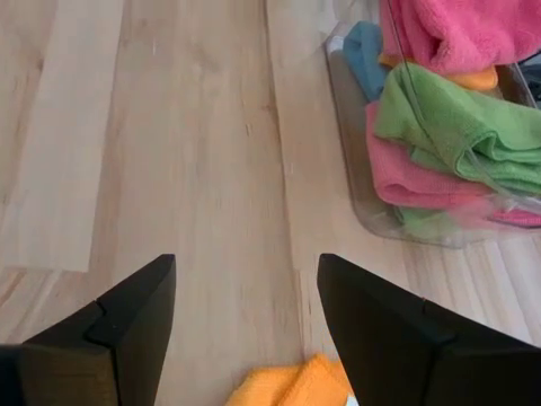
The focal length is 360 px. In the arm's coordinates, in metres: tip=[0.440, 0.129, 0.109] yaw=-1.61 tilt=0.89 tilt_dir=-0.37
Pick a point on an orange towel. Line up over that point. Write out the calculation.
Orange towel: pixel (482, 80)
Spot straight below the gripper: (157, 324)
Offset right in the picture ≈ 0.243 m
Offset up in the picture ≈ 0.199 m
Picture right, in the arm's axes = (cos(yaw), sin(yaw)) = (cos(-1.61), sin(-1.61)) = (-0.039, -0.999)
Picture up, in the arm's axes = (-sin(yaw), cos(yaw)) = (0.999, -0.039)
Move = offset right × picture right + offset up × picture up = 0.243 × (-0.039, -0.999) + 0.199 × (0.999, -0.039) = (0.189, -0.251) m
Goal = tip + move = (0.440, 0.129) + (0.189, -0.251) = (0.629, -0.122) m
Length of the move = √(0.189² + (-0.251)²) = 0.314 m
Lined up to begin with (within 0.02 m)? 0.314 ≥ 0.02, so no
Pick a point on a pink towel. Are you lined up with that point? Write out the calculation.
Pink towel: pixel (462, 35)
Spot straight below the gripper: (157, 324)
Offset right in the picture ≈ 0.201 m
Offset up in the picture ≈ 0.212 m
Picture right, in the arm's axes = (cos(yaw), sin(yaw)) = (cos(-1.61), sin(-1.61)) = (-0.039, -0.999)
Picture up, in the arm's axes = (-sin(yaw), cos(yaw)) = (0.999, -0.039)
Move = offset right × picture right + offset up × picture up = 0.201 × (-0.039, -0.999) + 0.212 × (0.999, -0.039) = (0.204, -0.209) m
Goal = tip + move = (0.440, 0.129) + (0.204, -0.209) = (0.644, -0.080) m
Length of the move = √(0.204² + (-0.209)²) = 0.292 m
Lined up (within 0.02 m)? 0.292 ≥ 0.02, so no
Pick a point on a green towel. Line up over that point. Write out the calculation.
Green towel: pixel (522, 141)
Spot straight below the gripper: (157, 324)
Offset right in the picture ≈ 0.258 m
Offset up in the picture ≈ 0.138 m
Picture right, in the arm's axes = (cos(yaw), sin(yaw)) = (cos(-1.61), sin(-1.61)) = (-0.039, -0.999)
Picture up, in the arm's axes = (-sin(yaw), cos(yaw)) = (0.999, -0.039)
Move = offset right × picture right + offset up × picture up = 0.258 × (-0.039, -0.999) + 0.138 × (0.999, -0.039) = (0.128, -0.263) m
Goal = tip + move = (0.440, 0.129) + (0.128, -0.263) = (0.568, -0.134) m
Length of the move = √(0.128² + (-0.263)²) = 0.292 m
Lined up to begin with (within 0.02 m)? 0.292 ≥ 0.02, so no
